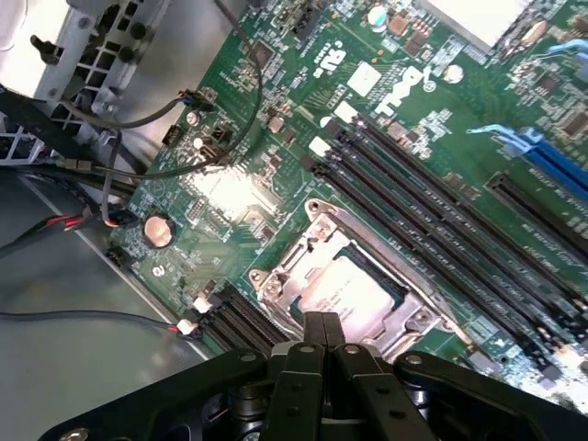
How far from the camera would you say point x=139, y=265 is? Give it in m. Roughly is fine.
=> About 0.24 metres.
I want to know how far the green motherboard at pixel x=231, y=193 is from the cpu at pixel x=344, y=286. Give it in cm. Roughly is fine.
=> About 8 centimetres.
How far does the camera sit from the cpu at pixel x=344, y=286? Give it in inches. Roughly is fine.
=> About 8 inches.
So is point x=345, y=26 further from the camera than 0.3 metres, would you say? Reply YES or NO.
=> NO.
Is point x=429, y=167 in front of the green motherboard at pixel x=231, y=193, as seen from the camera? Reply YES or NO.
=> YES.
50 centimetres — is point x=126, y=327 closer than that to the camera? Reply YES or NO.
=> YES.
